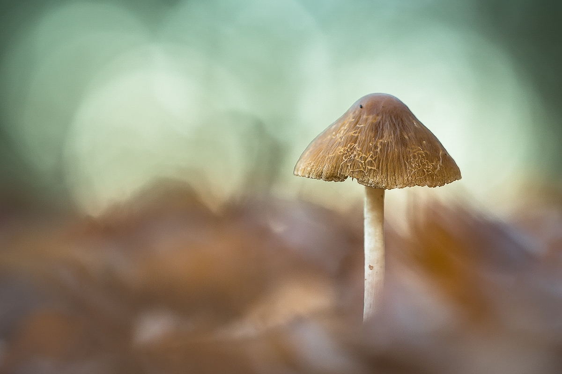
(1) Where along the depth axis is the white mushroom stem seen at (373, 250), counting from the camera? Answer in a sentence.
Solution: The depth is 2.7 inches.
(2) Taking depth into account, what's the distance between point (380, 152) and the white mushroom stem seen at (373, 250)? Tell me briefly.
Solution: Best guess: 0.7 inches.
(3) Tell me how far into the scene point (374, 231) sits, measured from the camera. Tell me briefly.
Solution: 2.7 inches.
